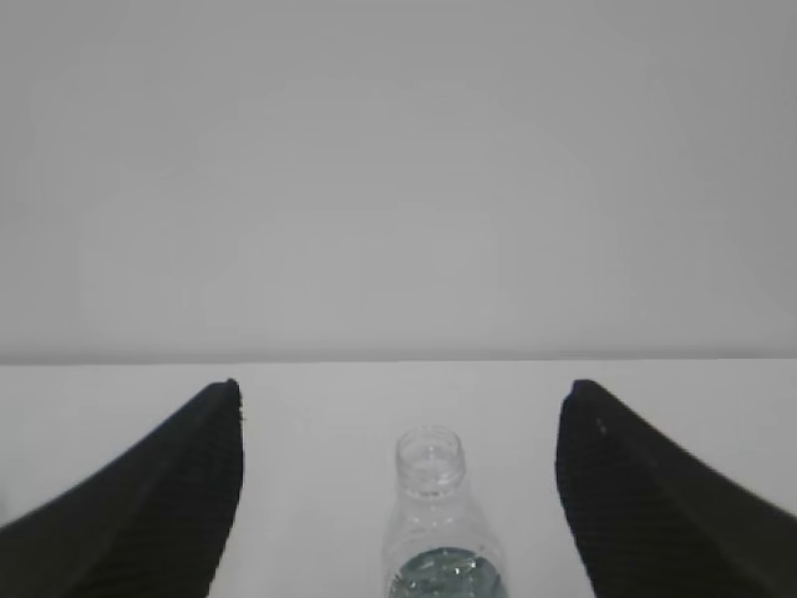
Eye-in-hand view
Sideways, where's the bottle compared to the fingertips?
Should be 23 millimeters to the right.
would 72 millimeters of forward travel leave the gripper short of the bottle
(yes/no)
Yes
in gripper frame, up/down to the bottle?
Looks like 175 millimeters down.
